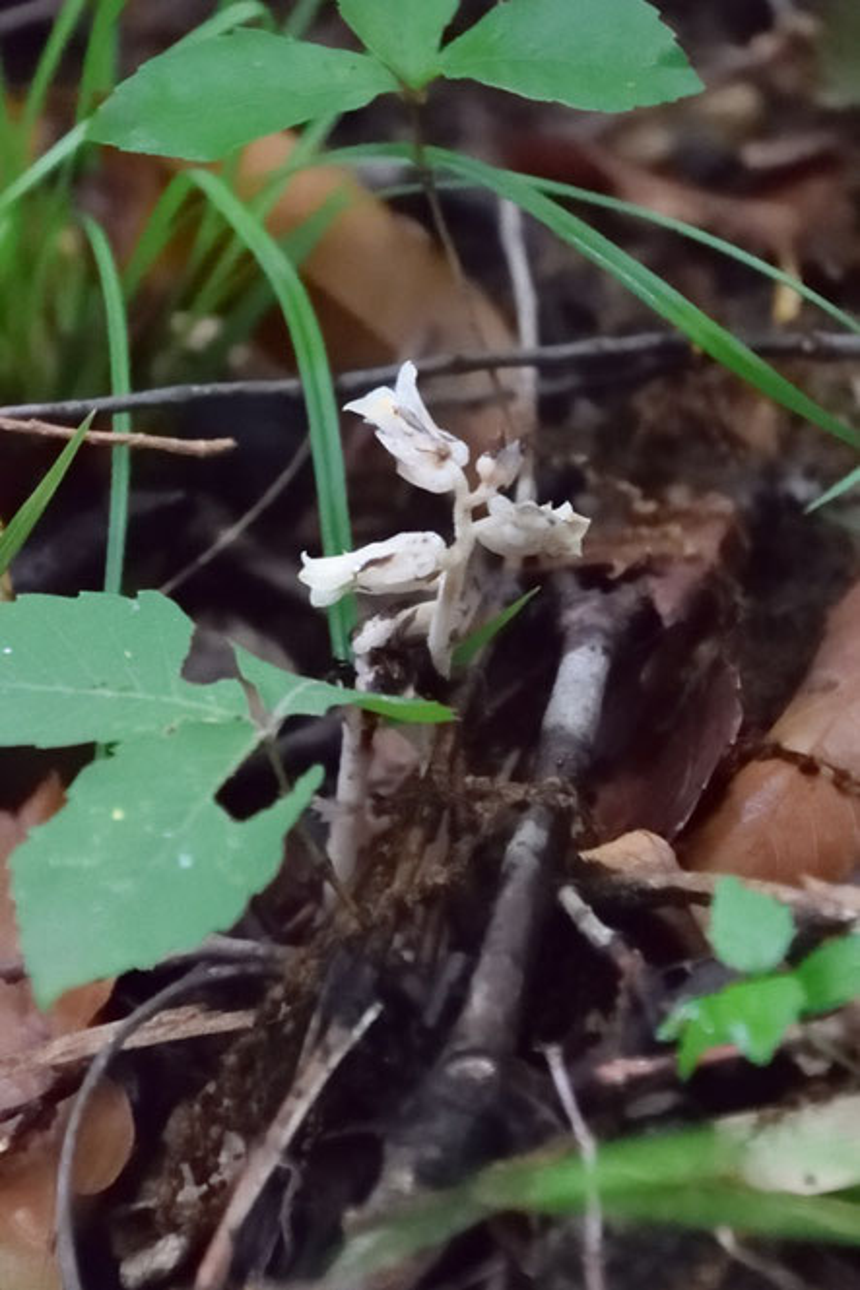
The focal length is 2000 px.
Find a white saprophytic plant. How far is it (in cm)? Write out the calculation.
Position in the image: (431, 549)
Opposite edges: (412, 363), (435, 666)
Apparent size = sqrt((435 - 412)^2 + (666 - 363)^2) = 304 px
Physical size ≈ 4.2 cm
Depth = focal length * physical size / apparent size = 2000 * 4.2 / 304 = 27.6 cm
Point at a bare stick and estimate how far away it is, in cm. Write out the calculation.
Position in the image: (523, 328)
Opposite edges: (515, 204), (534, 499)
Apparent size = sqrt((534 - 515)^2 + (499 - 204)^2) = 296 px
Physical size ≈ 6.1 cm
Depth = focal length * physical size / apparent size = 2000 * 6.1 / 296 = 41.2 cm
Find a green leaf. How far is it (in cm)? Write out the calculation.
Position in the image: (144, 858)
Opposite edges: (24, 955), (319, 769)
Apparent size = sqrt((319 - 24)^2 + (955 - 769)^2) = 349 px
Physical size ≈ 4.2 cm
Depth = focal length * physical size / apparent size = 2000 * 4.2 / 349 = 24.1 cm
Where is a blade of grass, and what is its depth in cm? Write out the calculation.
Position in the image: (311, 381)
Opposite edges: (218, 175), (346, 656)
Apparent size = sqrt((346 - 218)^2 + (656 - 175)^2) = 498 px
Physical size ≈ 8.5 cm
Depth = focal length * physical size / apparent size = 2000 * 8.5 / 498 = 34.1 cm
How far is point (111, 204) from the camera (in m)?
0.42
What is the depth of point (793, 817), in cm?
30.9
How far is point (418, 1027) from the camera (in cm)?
27.5
